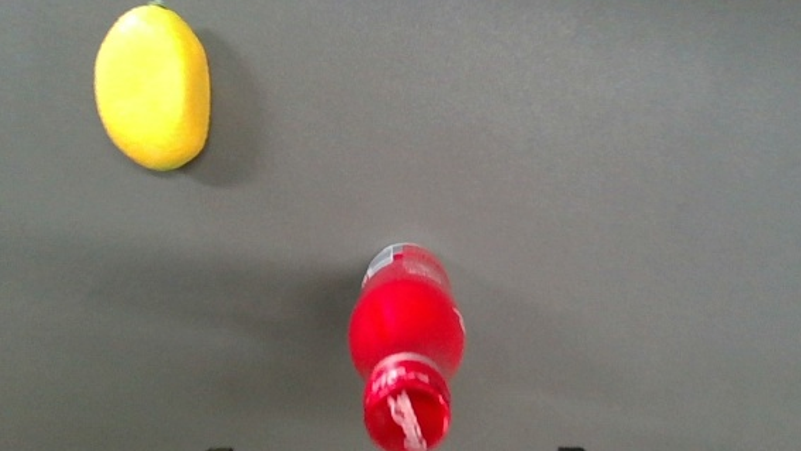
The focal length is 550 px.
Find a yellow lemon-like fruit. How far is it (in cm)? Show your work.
Position in the image: (154, 85)
Edge pixels: (152, 2), (152, 170)
Span in the image = 170 − 2 = 168 px
Actual span ≈ 8.4 cm
Distance from the camera = focal length × actual span ÷ span in the image = 550 × 8.4 ÷ 168 = 27.5 cm
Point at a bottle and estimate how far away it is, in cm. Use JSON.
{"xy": [406, 345], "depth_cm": 19.6}
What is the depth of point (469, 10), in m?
0.310
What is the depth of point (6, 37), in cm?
30.0
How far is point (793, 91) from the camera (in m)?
0.329
